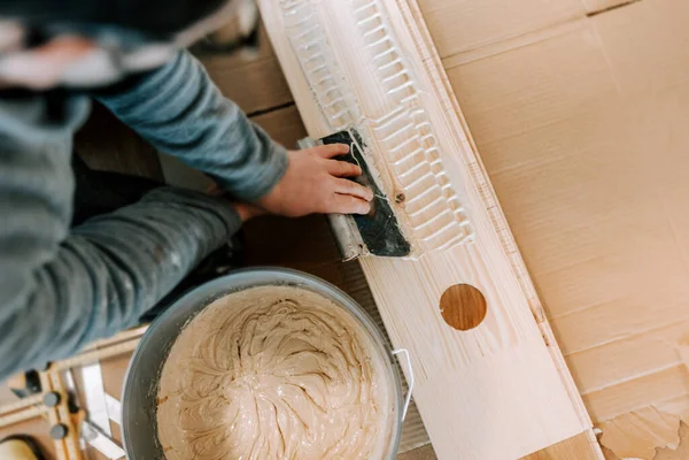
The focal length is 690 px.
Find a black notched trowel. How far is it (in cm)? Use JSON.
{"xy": [371, 223], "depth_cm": 87.4}
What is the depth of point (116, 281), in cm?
67.4
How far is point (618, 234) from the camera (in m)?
1.003
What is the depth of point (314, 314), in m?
0.894
